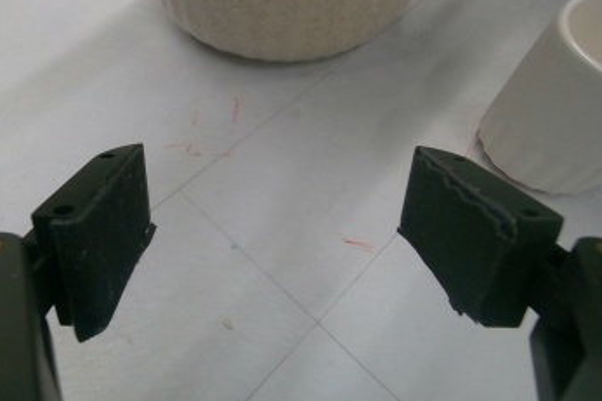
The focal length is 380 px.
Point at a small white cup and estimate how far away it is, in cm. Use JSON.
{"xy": [549, 132], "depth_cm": 15.9}
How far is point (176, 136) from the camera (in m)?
0.208
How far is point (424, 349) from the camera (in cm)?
15.2
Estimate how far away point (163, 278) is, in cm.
16.7
